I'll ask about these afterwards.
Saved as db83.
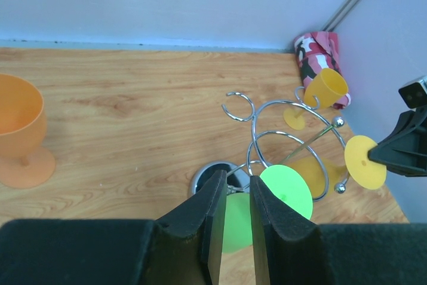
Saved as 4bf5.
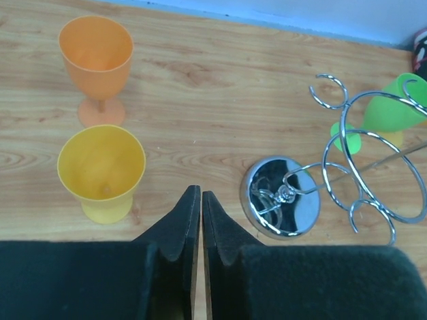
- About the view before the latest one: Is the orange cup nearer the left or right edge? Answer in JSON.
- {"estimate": "left"}
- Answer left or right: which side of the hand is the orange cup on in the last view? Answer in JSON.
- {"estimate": "left"}
